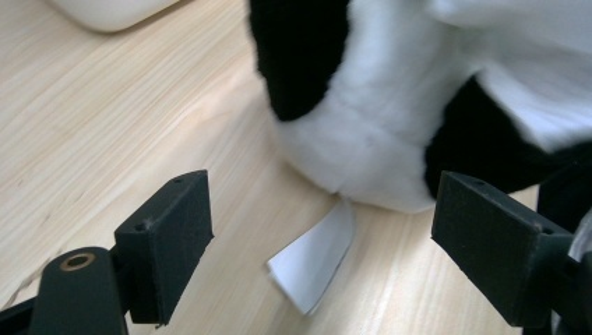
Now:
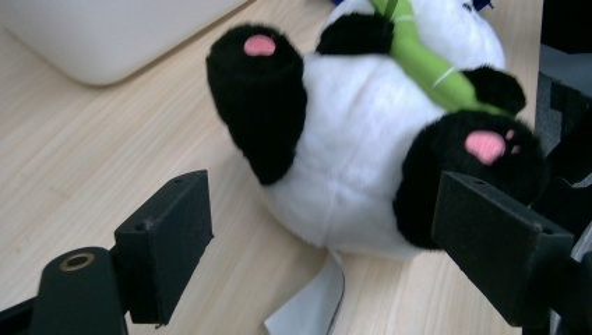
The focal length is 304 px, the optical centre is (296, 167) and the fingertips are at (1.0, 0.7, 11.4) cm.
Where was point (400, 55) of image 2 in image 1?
out of view
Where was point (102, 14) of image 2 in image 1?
out of view
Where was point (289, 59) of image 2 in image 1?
out of view
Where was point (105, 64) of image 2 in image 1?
[113, 12]
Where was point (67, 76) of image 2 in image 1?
[75, 21]
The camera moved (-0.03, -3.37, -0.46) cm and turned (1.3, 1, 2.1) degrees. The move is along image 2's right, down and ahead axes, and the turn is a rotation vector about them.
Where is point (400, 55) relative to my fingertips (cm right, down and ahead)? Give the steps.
In image 1: out of view, so can't triangulate
Estimated depth ≈ 16.1 cm
Right of the camera = (x - centre x) × depth / focal length = (400 - 296) × 16.1 / 304 = 5.5 cm
Down from the camera = (y - centre y) × depth / focal length = (55 - 167) × 16.1 / 304 = -5.9 cm
From the fingertips = (right, down, depth) - fingertips = (5.5, -5.9, 16.1) - (1.0, 0.7, 11.4) = (4.5, -6.6, 4.7) cm
Between the fingers? no
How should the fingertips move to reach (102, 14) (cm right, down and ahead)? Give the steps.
In image 1: out of view, so can't triangulate
Estimated depth ≈ 21.8 cm
Right of the camera ≈ -14.0 cm
Down from the camera ≈ -11.1 cm
From the fingertips = (right, down, depth) - fingertips = (-14.0, -11.1, 21.8) - (1.0, 0.7, 11.4) = (-15.0, -11.8, 10.4) cm
Between the fingers? no
